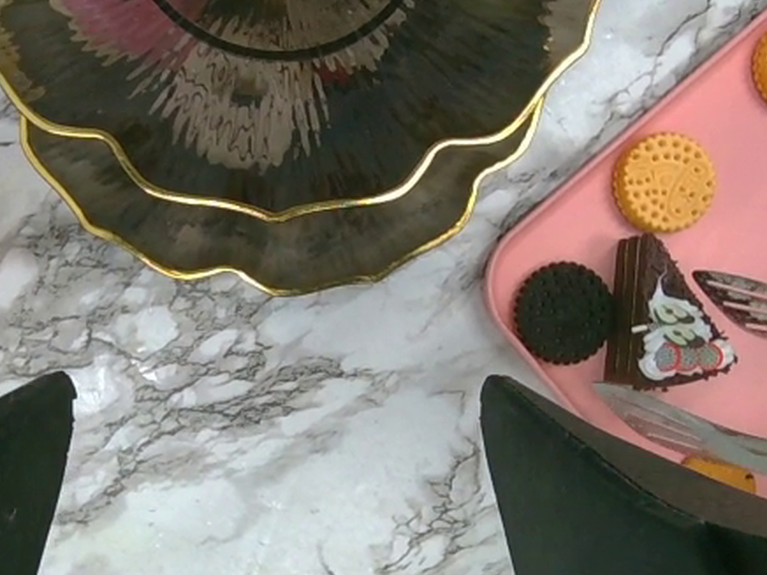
1. How wide does the hand have to open to take the yellow cookie near column 665, row 173 in mm? Roughly is fine.
49 mm
2. Depth of the yellow cookie near column 665, row 173 from the viewer in mm? Roughly is fine.
329 mm
